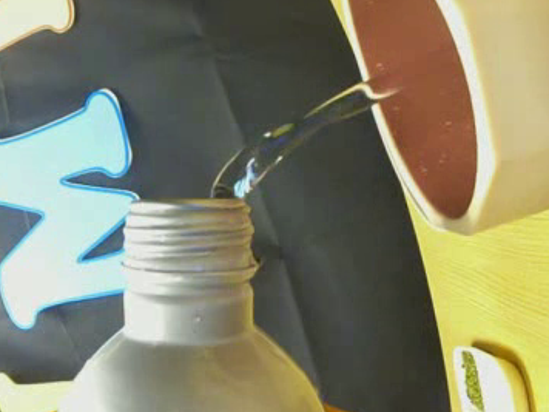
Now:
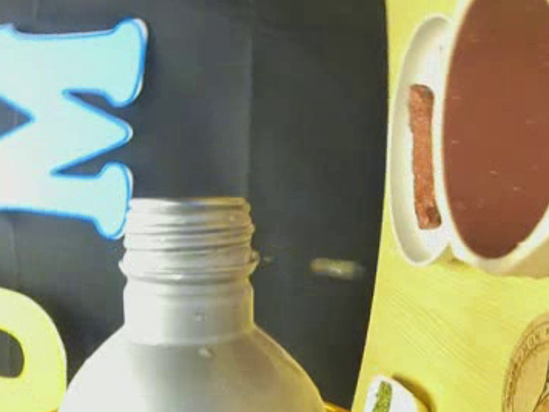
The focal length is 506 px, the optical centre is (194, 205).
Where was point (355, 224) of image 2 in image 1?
[386, 210]
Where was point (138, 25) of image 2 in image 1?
[106, 94]
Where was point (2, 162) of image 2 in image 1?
[29, 264]
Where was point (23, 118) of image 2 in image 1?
[34, 216]
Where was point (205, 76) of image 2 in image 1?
[187, 120]
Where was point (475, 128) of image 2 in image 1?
[408, 89]
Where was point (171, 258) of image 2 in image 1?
moved
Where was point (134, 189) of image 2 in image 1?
hidden
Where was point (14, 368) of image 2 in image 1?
out of view
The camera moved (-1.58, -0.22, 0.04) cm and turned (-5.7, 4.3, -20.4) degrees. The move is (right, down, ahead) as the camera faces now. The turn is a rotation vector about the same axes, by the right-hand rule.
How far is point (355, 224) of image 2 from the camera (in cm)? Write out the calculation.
Match in image 1: (386, 210)
Lens distortion: too large to triangulate
Depth by eye ≈ 62.1 cm
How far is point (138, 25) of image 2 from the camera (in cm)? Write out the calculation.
Match in image 1: (106, 94)
Lens distortion: too large to triangulate
Depth by eye ≈ 68.2 cm
